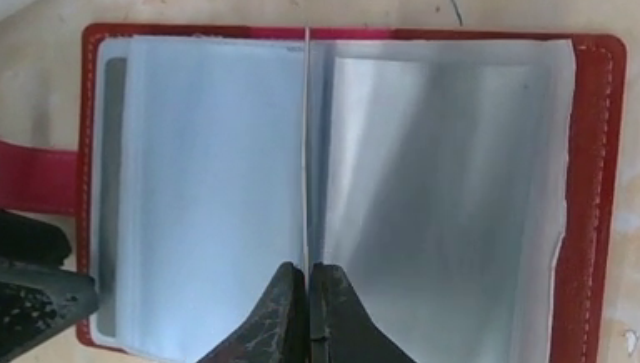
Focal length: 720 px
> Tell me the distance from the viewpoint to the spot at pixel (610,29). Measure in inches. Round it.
I'd say 7 in.
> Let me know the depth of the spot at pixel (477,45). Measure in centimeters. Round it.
Around 17 cm.
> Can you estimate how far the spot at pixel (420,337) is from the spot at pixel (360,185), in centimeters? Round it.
Best guess: 4 cm.
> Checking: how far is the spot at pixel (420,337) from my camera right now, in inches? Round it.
About 7 in from the camera.
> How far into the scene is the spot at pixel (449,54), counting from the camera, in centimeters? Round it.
Approximately 18 cm.
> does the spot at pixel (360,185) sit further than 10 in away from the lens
no
